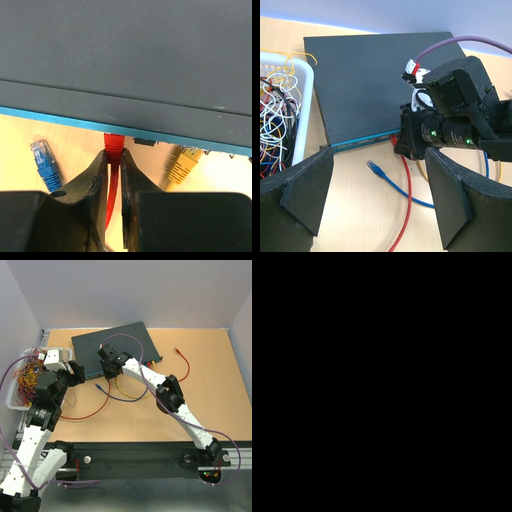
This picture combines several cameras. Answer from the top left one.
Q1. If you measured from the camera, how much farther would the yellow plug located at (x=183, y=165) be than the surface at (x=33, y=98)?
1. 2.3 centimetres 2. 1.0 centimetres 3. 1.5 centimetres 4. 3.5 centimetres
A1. 4. 3.5 centimetres

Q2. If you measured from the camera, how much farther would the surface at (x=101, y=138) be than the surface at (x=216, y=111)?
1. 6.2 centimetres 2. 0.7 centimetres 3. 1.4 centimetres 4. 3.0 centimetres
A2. 1. 6.2 centimetres

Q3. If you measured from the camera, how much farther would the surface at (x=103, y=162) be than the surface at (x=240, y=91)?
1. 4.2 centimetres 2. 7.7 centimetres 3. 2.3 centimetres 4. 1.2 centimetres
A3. 3. 2.3 centimetres

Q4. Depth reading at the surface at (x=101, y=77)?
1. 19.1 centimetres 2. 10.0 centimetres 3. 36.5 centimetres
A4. 2. 10.0 centimetres

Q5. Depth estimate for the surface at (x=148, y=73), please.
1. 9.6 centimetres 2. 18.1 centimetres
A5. 1. 9.6 centimetres

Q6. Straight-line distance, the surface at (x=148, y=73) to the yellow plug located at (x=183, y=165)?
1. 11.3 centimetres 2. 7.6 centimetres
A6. 2. 7.6 centimetres

